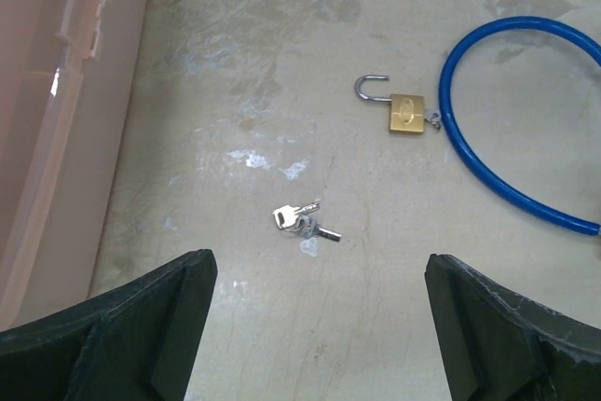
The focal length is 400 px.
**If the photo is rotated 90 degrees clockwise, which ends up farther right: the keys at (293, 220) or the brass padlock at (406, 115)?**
the brass padlock

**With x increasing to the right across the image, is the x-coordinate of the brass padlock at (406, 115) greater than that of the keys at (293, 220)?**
yes

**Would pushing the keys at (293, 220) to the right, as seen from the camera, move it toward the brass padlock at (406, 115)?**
yes

